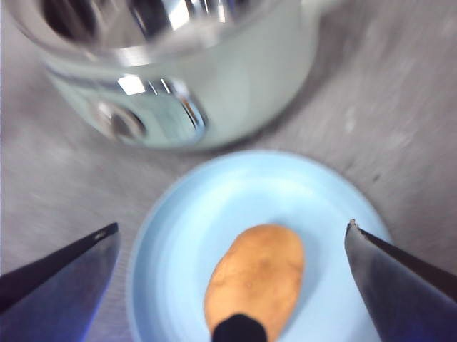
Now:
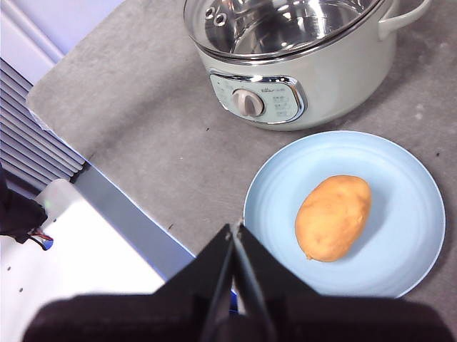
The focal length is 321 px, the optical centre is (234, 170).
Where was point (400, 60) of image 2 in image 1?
[322, 49]
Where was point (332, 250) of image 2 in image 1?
out of view
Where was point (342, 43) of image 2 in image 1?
[251, 33]
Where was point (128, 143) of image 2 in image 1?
out of view
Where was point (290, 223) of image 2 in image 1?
[198, 291]
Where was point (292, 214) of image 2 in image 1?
[200, 276]
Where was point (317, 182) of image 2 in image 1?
[232, 225]
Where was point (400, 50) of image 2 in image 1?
[321, 36]
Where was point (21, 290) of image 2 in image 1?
out of view
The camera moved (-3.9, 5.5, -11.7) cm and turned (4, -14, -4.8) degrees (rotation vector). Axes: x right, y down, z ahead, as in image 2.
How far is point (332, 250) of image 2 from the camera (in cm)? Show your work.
Match in image 1: out of view, so can't triangulate
Estimated depth ≈ 30.3 cm
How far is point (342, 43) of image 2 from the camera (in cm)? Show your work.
Match in image 1: (251, 33)
Lens distortion: small
Without the rotation = (251, 33) rotated by (-4, 14, 4.8) degrees = (342, 58)
Disparity in y = 58 - 43 = 15 px
Pixels from centre = 58 - 170 = -112 px
Depth = (focal length · move down - pixels from centre · move ahead) / disparity = (321 · 5.5 - (-112) · (-11.7)) / 15 = (1765.5 - 1310.4) / 15 = 455.1 / 15 = 30.3 cm
